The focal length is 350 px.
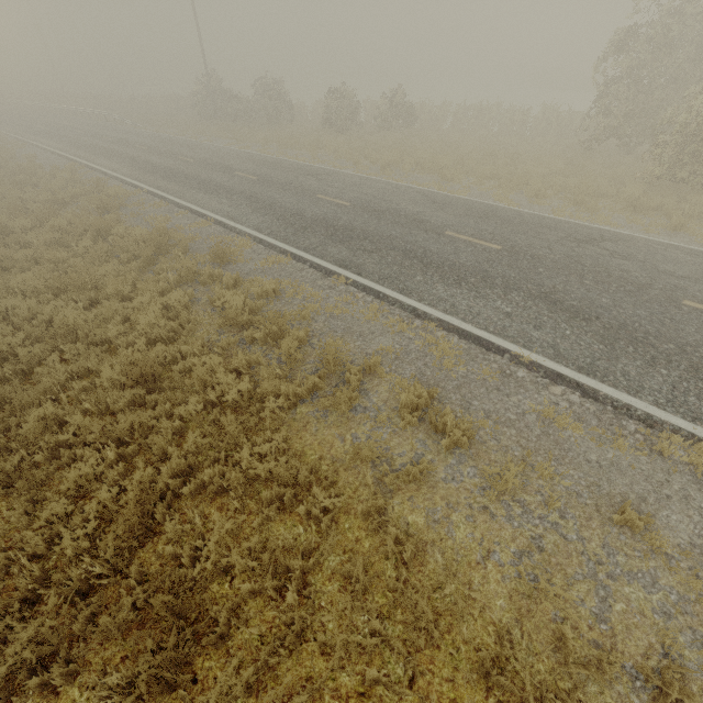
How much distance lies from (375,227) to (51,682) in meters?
11.2

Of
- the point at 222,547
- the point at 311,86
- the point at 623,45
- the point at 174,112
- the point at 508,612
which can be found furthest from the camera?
the point at 311,86

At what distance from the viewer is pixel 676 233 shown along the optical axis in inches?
422

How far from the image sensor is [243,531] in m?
4.64

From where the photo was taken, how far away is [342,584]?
4137 mm

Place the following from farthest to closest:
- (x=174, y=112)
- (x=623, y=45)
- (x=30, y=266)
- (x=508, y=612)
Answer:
(x=174, y=112) > (x=623, y=45) > (x=30, y=266) > (x=508, y=612)

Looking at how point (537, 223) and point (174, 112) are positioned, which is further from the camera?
point (174, 112)

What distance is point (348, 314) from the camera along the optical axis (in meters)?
8.02

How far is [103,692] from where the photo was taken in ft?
10.1

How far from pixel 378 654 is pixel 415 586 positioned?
0.74m

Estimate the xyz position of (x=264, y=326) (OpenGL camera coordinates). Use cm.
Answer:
(-180, 51, -726)

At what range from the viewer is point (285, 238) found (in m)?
11.0

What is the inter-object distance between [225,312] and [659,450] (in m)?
7.81

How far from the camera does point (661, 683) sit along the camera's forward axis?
10.8 feet

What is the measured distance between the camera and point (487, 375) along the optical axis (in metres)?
6.36

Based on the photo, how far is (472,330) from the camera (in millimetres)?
7176

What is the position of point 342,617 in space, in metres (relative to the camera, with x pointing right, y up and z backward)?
(-0.10, -2.95, -3.90)

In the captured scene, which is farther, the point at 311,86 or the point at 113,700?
the point at 311,86

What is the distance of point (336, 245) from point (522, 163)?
12817 millimetres

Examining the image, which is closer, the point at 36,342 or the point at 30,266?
the point at 36,342

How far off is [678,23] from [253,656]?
23.1m

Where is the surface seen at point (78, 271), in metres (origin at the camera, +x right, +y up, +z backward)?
(-7.43, 2.17, -9.56)
